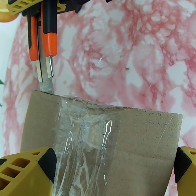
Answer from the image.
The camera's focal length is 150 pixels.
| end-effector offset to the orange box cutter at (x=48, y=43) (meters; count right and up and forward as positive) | -0.046, +0.062, +0.054 |
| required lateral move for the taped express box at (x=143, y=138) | right |
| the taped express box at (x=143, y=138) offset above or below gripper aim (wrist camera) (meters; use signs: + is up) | +0.013 |
